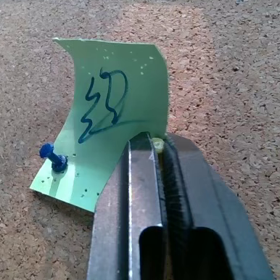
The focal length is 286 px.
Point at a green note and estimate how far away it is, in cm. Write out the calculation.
Location: (106, 124)
Endpoints: (90, 210), (117, 43)
Size in the image = sqrt((117 - 90)^2 + (210 - 43)^2) = 169 px
Real size: about 6.3 cm
Distance from the camera = focal length * real size / size in the image = 286 * 6.3 / 169 = 10.7 cm
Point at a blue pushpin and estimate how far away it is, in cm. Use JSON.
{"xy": [53, 157], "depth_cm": 11.3}
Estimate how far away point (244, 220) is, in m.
0.062
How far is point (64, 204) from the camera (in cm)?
11.1
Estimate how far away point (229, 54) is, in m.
0.124
